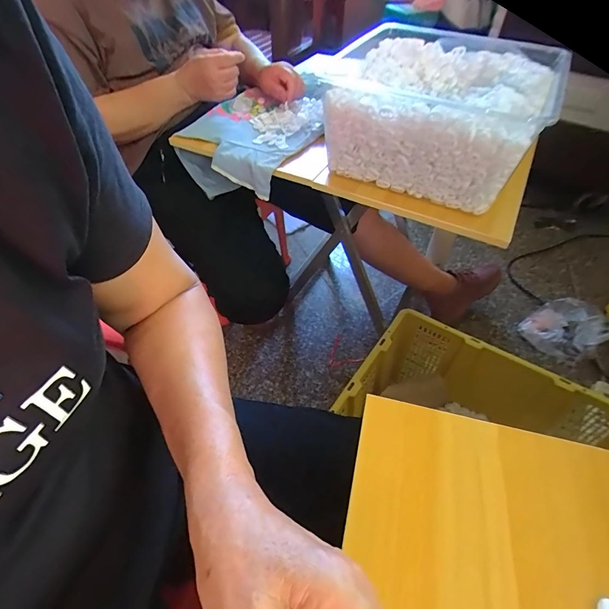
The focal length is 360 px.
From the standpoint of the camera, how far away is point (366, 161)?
1.720 feet

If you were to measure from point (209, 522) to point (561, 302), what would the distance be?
1.135 metres

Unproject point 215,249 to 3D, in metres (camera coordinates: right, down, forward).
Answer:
(-0.180, -0.110, 0.720)

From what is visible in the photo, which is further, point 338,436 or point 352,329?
point 352,329

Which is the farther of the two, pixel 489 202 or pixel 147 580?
pixel 489 202

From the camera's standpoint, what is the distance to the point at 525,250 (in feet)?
4.173

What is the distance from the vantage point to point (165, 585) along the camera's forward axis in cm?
38.5

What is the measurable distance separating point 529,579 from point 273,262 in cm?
57.9

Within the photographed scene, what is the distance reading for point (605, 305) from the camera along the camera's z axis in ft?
3.515

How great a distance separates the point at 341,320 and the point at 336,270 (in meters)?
0.210

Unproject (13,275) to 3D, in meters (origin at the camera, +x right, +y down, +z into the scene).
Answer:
(-0.131, -0.013, 0.161)

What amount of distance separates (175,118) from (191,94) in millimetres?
56

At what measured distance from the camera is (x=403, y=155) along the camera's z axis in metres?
0.498

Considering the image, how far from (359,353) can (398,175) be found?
22.26 inches

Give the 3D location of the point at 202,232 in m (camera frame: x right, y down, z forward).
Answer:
(-0.203, -0.144, 0.715)

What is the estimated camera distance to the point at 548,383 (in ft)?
2.167

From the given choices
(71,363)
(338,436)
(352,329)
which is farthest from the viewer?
(352,329)

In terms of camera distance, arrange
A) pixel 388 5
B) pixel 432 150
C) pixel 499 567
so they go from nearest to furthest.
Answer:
pixel 499 567, pixel 432 150, pixel 388 5

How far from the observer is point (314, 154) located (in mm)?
650

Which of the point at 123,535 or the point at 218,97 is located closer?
the point at 123,535

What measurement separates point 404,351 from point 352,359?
0.164 m

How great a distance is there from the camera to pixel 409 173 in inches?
19.99

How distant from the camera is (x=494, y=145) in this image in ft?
1.428
